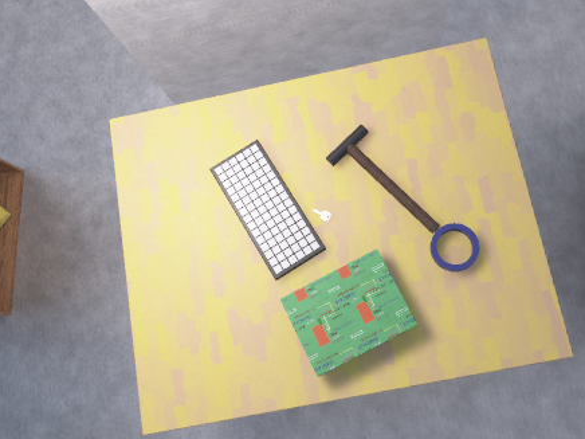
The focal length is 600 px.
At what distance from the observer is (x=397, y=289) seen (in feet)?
4.022

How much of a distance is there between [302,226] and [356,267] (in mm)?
158

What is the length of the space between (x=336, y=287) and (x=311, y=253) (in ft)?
0.348

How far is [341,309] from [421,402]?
872mm

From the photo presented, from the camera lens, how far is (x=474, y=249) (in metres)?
1.250

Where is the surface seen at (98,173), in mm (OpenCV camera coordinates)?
(-721, -170, 2277)

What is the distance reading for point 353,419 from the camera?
1.959m

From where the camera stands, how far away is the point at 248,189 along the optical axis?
1359mm

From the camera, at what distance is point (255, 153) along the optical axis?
54.11 inches

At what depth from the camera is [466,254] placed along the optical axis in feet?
4.178

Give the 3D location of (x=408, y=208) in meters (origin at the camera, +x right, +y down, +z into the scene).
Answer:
(0.251, -0.023, 1.292)

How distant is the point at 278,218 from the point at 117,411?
114.1cm

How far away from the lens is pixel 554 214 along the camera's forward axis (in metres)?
1.996

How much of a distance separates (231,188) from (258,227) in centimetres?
11.0

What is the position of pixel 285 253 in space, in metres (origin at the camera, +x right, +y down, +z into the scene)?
(-0.016, 0.073, 1.316)

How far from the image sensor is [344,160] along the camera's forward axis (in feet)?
4.454

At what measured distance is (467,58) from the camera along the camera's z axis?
1.364 m
